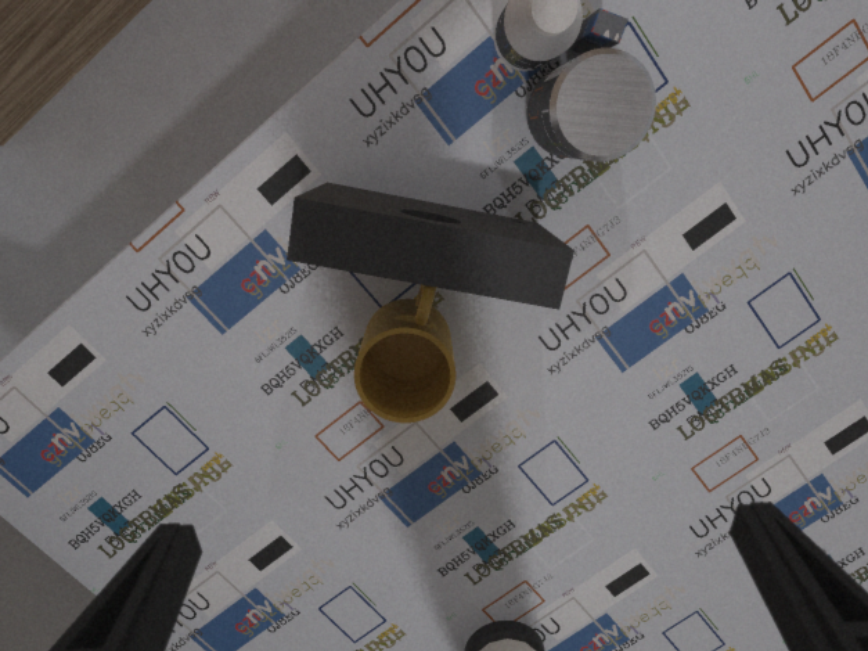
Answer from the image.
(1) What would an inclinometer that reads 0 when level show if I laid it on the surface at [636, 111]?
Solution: 0°
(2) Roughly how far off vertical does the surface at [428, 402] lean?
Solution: 1°
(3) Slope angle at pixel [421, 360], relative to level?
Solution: 0°
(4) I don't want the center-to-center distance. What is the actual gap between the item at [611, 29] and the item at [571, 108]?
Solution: 0.3 in
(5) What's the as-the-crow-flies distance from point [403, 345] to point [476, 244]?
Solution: 7.4 in
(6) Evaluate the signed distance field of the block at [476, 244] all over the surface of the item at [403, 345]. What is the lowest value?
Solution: 0.3 in
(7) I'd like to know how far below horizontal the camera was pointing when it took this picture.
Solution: 74°
